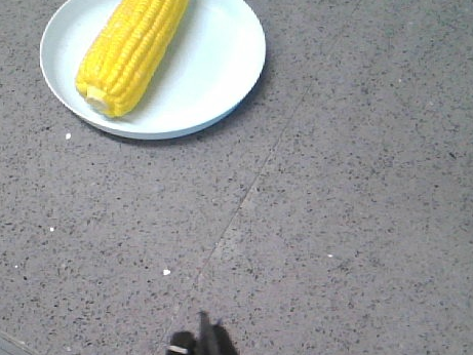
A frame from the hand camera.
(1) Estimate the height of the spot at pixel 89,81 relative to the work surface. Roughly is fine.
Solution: Measured up from the work surface, the spot at pixel 89,81 is at 4 centimetres.
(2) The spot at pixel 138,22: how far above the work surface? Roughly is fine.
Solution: Measured up from the work surface, the spot at pixel 138,22 is at 5 centimetres.
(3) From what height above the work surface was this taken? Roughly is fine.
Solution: The lens's height over the work surface is 32 centimetres.
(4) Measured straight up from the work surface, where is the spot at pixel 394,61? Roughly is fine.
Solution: The spot at pixel 394,61 is 0 centimetres above the work surface.
